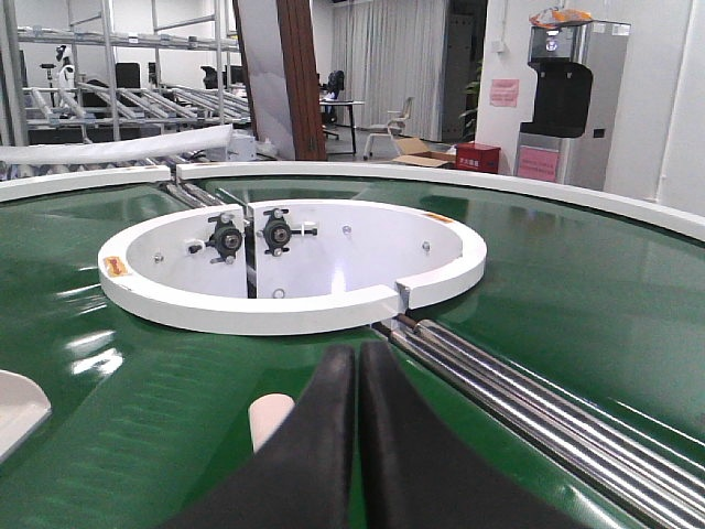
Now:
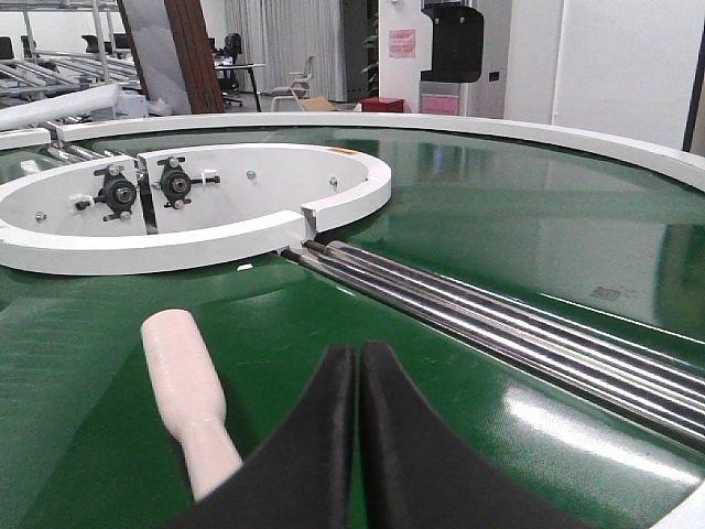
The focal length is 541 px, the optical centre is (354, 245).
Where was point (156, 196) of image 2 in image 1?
[259, 243]
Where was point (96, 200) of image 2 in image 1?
[207, 244]
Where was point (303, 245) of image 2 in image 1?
[394, 317]
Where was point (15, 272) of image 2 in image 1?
[137, 318]
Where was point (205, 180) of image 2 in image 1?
[304, 231]
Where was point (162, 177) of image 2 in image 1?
[266, 227]
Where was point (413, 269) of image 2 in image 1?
[503, 364]
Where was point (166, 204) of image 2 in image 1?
[267, 251]
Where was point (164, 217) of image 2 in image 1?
[264, 262]
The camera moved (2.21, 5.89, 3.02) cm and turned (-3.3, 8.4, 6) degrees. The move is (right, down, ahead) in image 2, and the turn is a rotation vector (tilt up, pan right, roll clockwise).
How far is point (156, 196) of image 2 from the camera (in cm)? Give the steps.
In image 1: (259, 243)
Lens distortion: small
Corrected for the turn = (259, 243) rotated by (3.3, -8.4, -6) degrees = (173, 226)
Disparity in y = 226 - 196 = 30 px
Pixels from centre = 226 - 245 = -19 px
Depth = (focal length * move down - pixels from centre * move ahead) / disparity = (541 * 5.89 - (-19) * 3.02) / 30 = (3186.49 - (-57.38)) / 30 = 3243.87 / 30 = 108.1 cm
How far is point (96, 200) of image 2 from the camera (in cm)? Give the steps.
In image 1: (207, 244)
Lens distortion: small
Corrected for the turn = (207, 244) rotated by (3.3, -8.4, -6) degrees = (117, 232)
Disparity in y = 232 - 200 = 32 px
Pixels from centre = 232 - 245 = -13 px
Depth = (focal length * move down - pixels from centre * move ahead) / disparity = (541 * 5.89 - (-13) * 3.02) / 32 = (3186.49 - (-39.26)) / 32 = 3225.75 / 32 = 100.8 cm
